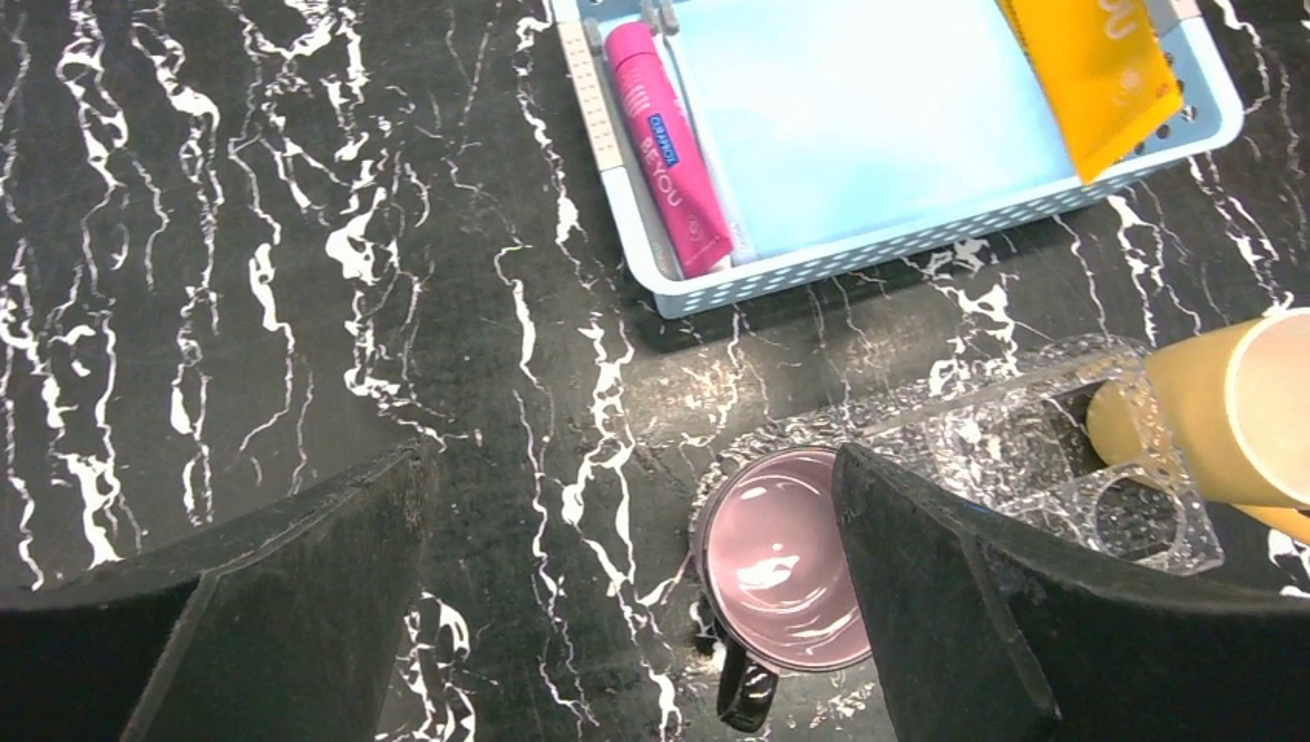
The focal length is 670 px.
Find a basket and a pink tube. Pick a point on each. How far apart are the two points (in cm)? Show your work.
Basket: at (1202, 127), depth ≈ 31.7 cm
Pink tube: at (657, 116), depth ≈ 36.2 cm
Difference in the image plane ≈ 26.2 cm
Depth difference = 36.2 - 31.7 = 4.5 cm
Straight-line distance = √(difference in the image plane² + depth difference²) = √(26.2² + 4.5²) = 26.6 cm
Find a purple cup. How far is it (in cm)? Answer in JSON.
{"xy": [766, 537], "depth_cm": 33.0}
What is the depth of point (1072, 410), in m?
0.368
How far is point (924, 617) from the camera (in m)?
0.102
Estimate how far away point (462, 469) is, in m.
0.364
